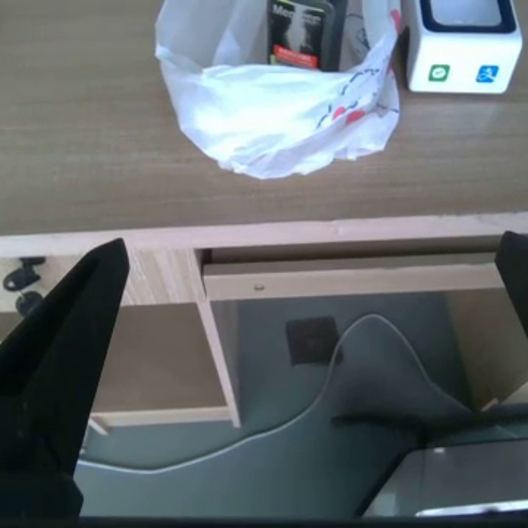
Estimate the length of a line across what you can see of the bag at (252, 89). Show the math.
True span ≈ 19.8 cm
Endpoints: (167, 89), (396, 89)
Span in pixels = 396 - 167 = 229 px
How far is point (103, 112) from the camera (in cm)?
46.2
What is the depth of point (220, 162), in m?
0.400
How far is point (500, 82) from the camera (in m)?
0.460
